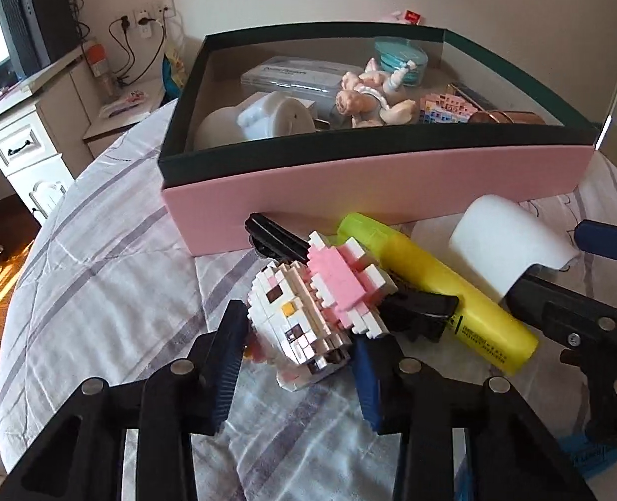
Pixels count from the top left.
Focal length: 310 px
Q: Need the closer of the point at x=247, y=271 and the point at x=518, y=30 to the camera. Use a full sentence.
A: Of the point at x=247, y=271 and the point at x=518, y=30, the shallower in depth is the point at x=247, y=271.
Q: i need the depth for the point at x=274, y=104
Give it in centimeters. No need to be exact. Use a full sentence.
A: The range from the camera to the point at x=274, y=104 is 13 cm.
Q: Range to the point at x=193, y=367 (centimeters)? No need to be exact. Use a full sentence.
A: From the lens, the point at x=193, y=367 is about 7 cm away.
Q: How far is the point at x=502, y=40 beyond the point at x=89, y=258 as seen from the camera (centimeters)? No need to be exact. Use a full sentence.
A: The depth gap between the point at x=89, y=258 and the farther point at x=502, y=40 is 102 cm.
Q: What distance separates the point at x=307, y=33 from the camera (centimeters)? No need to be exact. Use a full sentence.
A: Relative to the camera, the point at x=307, y=33 sits at a depth of 26 cm.
